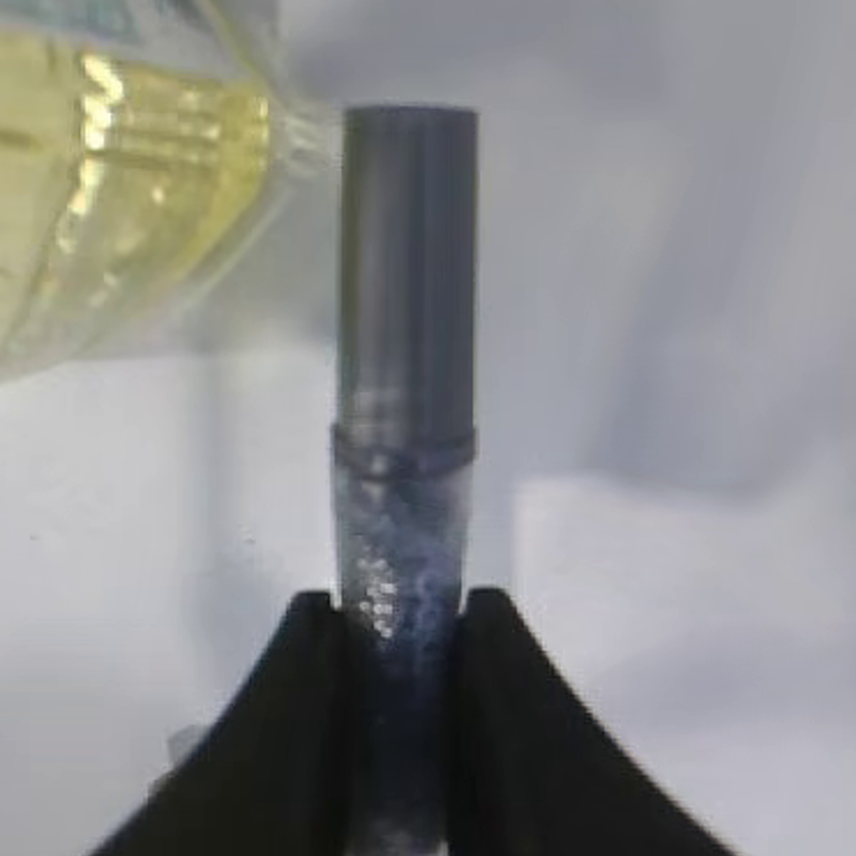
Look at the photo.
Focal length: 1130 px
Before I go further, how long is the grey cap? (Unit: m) around 0.031m
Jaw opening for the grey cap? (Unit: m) around 0.012m
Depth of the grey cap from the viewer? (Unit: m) around 0.102m
